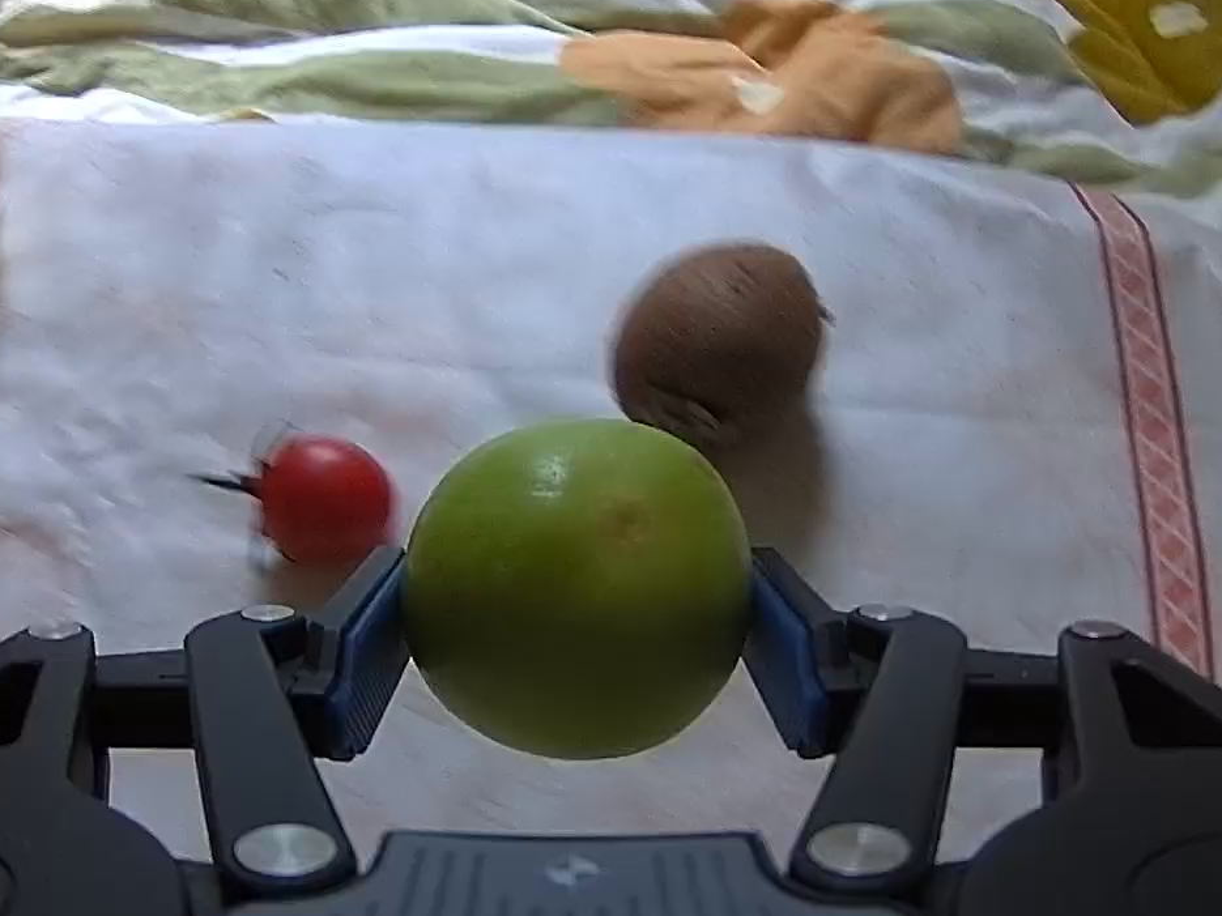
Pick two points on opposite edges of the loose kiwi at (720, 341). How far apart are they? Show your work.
Real size ≈ 4.9 cm
Opposite edges: (631, 297), (808, 385)
Size in pixels = √((808 - 631)² + (385 - 297)²) = 198 px
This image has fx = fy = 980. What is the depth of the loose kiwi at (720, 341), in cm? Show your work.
Distance from the camera = focal length · real size / size in pixels = 980 · 4.9 / 198 = 24.3 cm
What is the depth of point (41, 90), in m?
0.82
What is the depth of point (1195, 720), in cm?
7.0
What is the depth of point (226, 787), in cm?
6.5
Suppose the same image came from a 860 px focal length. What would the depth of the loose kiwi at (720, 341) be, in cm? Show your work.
Distance from the camera = focal length · real size / size in pixels = 860 · 4.9 / 198 = 21.3 cm
